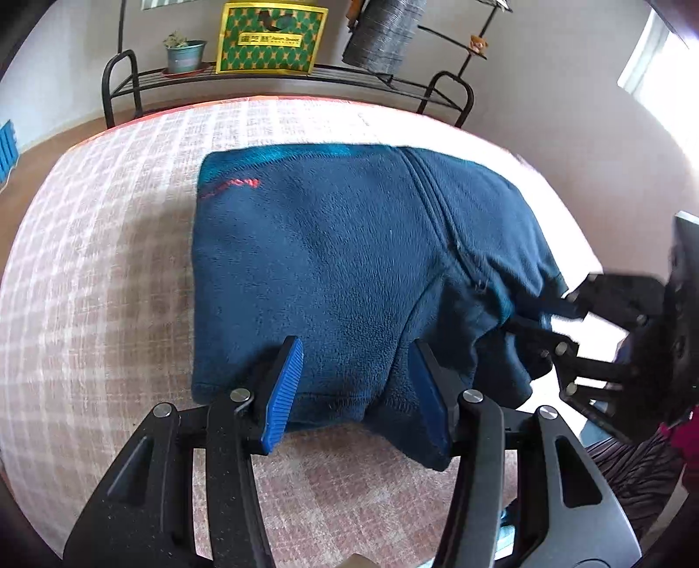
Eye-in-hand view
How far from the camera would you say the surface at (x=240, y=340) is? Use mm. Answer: 125 mm
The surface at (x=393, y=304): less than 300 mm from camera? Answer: Yes
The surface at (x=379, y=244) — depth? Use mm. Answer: 163 mm
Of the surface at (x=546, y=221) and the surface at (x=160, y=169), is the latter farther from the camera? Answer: No
